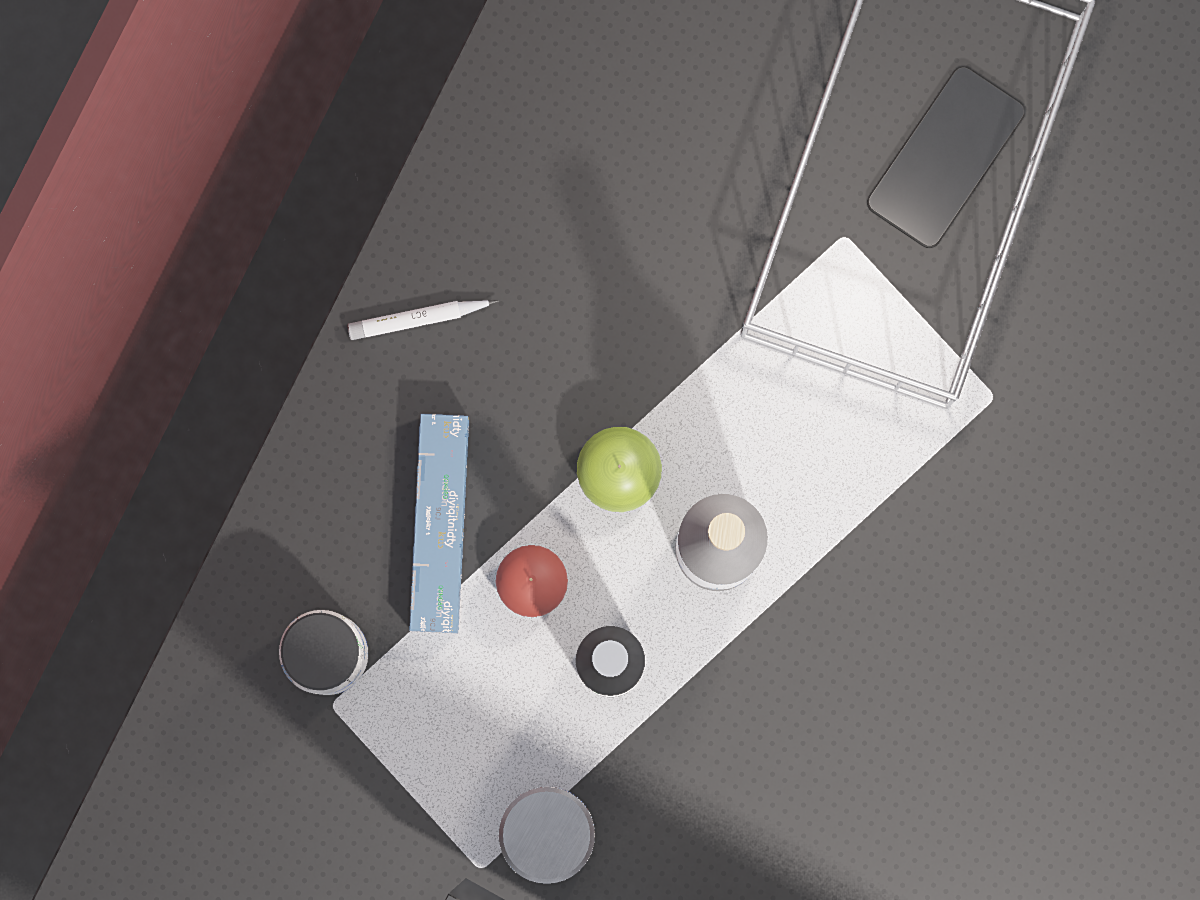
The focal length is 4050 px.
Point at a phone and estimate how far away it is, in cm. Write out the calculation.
Position in the image: (946, 157)
Opposite edges: (897, 228), (994, 85)
Size in the image = √((994 - 897)² + (228 - 85)²) = 173 px
Physical size ≈ 15.7 cm
Distance from the camera = focal length × physical size / size in the image = 4050 × 15.7 / 173 = 367.5 cm
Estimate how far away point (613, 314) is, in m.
3.65
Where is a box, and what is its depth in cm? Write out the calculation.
Position in the image: (439, 523)
Opposite edges: (434, 631), (444, 415)
Size in the image = √((444 - 434)² + (631 - 415)²) = 216 px
Physical size ≈ 19.2 cm
Distance from the camera = focal length × physical size / size in the image = 4050 × 19.2 / 216 = 360.0 cm
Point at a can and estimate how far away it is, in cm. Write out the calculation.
Position in the image: (546, 835)
Opposite edges: (547, 787), (547, 883)
Size in the image = 883 - 787 = 96 px
Physical size ≈ 8.4 cm
Distance from the camera = focal length × physical size / size in the image = 4050 × 8.4 / 96 = 354.4 cm
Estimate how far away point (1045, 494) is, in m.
3.63
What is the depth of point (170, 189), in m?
3.66
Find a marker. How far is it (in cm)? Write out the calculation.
Position in the image: (414, 318)
Opposite edges: (349, 331), (497, 301)
Size in the image = √((497 - 349)² + (331 - 301)²) = 151 px
Physical size ≈ 13.5 cm
Distance from the camera = focal length × physical size / size in the image = 4050 × 13.5 / 151 = 362.1 cm
